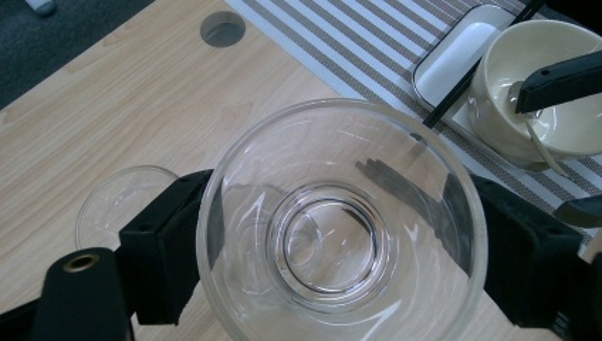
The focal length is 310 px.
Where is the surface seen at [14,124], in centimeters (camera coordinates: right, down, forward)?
(-27.8, -4.5, 29.7)

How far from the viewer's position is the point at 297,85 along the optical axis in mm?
313

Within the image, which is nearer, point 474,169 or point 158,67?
point 474,169

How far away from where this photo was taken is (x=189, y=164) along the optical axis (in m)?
0.286

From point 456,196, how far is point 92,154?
0.318m

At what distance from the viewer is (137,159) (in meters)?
0.287

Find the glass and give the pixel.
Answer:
[341, 228]

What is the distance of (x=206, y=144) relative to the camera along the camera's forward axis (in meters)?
0.292

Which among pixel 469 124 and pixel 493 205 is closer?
pixel 493 205

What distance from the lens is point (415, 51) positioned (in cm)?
32.7

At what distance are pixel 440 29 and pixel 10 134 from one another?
1.480 ft

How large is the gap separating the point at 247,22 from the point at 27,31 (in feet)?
4.101

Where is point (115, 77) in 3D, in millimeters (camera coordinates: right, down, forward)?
(-191, -96, 315)

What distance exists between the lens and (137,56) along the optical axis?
0.323 meters

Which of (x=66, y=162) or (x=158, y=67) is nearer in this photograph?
(x=66, y=162)

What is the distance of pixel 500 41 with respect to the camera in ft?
0.865

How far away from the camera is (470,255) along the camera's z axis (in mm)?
70

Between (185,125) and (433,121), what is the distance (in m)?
0.235
